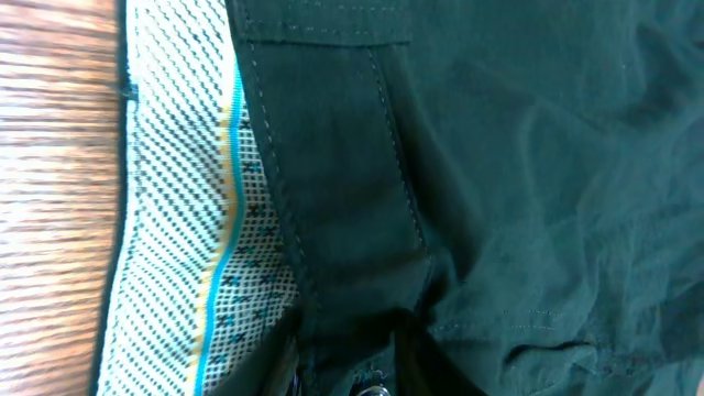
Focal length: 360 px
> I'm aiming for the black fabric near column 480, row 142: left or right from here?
right
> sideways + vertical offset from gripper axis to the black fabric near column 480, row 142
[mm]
43mm right; 37mm up
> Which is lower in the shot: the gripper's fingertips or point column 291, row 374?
point column 291, row 374
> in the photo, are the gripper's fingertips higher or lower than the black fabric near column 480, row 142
lower
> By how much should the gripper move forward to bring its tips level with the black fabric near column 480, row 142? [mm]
45mm
